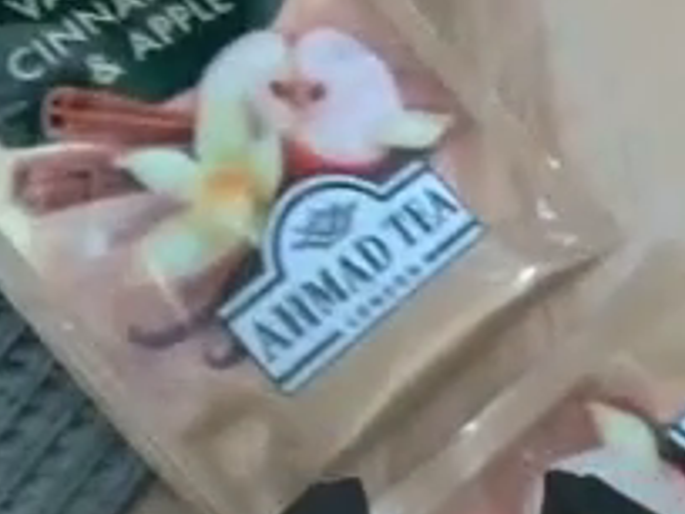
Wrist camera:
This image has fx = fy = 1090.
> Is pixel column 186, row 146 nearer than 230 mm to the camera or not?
Yes.
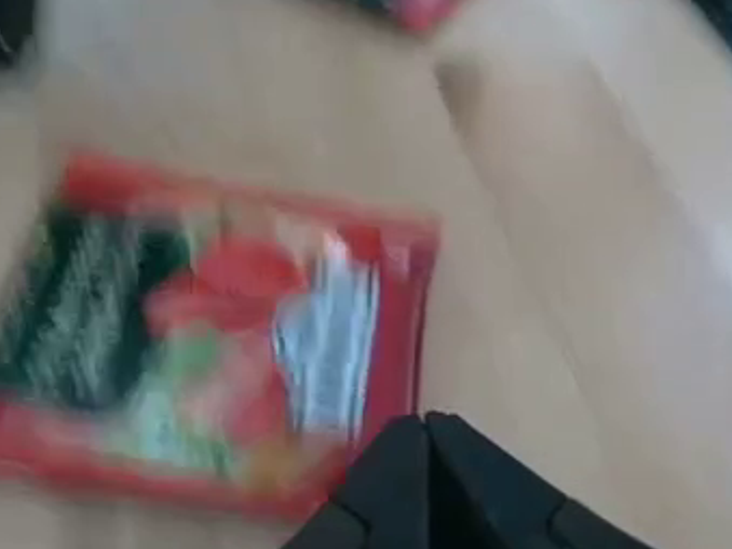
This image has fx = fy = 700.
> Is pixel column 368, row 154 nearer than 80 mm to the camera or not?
No.
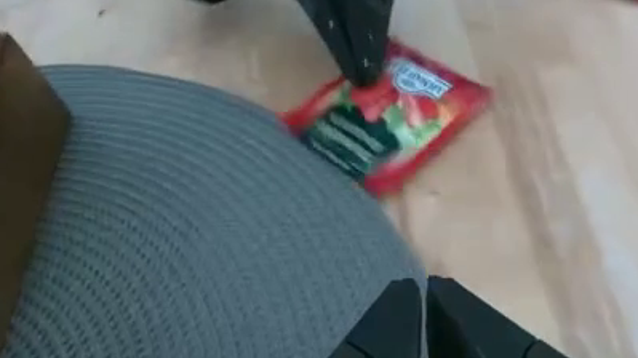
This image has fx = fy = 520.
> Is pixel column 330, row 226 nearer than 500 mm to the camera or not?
Yes.
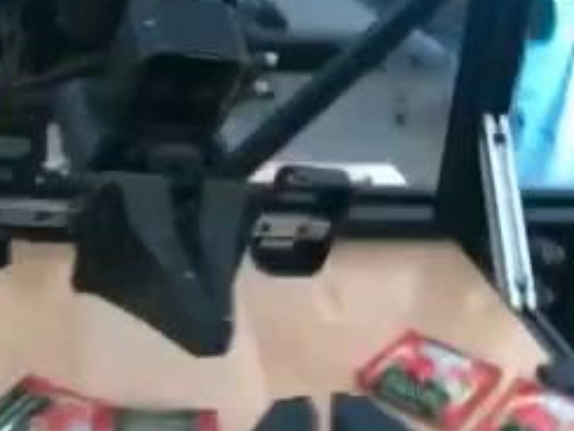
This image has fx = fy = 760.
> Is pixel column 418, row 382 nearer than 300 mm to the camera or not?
No.
